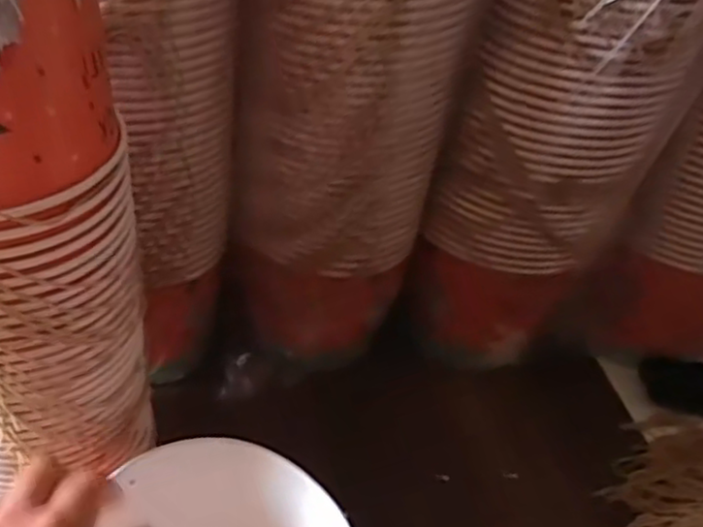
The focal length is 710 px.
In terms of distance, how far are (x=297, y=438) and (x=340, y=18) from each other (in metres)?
0.361

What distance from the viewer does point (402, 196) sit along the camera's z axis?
599 millimetres

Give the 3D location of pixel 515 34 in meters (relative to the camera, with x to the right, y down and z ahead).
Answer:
(0.106, -0.156, 0.553)

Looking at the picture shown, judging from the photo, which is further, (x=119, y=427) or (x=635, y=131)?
(x=635, y=131)

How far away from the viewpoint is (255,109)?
560mm

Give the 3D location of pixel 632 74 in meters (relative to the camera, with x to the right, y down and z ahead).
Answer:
(0.179, -0.122, 0.540)

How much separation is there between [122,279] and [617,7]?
0.358 m

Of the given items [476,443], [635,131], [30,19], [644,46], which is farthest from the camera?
[476,443]

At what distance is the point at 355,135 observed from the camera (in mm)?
543

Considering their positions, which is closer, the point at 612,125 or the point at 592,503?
the point at 612,125

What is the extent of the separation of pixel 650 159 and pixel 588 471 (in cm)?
27.7

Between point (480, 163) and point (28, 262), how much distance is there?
1.233 feet

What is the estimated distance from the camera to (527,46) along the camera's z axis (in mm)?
550

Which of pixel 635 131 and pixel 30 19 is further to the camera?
pixel 635 131

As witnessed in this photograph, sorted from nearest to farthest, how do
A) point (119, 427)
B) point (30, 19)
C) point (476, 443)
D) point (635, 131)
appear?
point (30, 19) → point (119, 427) → point (635, 131) → point (476, 443)

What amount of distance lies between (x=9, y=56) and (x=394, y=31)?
0.887ft

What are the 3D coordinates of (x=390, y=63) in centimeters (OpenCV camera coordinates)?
(2.0, -13.2, 51.3)

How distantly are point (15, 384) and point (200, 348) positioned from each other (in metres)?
0.289

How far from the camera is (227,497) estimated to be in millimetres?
451

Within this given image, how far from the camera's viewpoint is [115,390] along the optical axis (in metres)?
0.445

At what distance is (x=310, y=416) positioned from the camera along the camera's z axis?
0.663 meters

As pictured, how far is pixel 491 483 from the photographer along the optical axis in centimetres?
63.3

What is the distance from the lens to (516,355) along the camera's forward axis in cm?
72.1
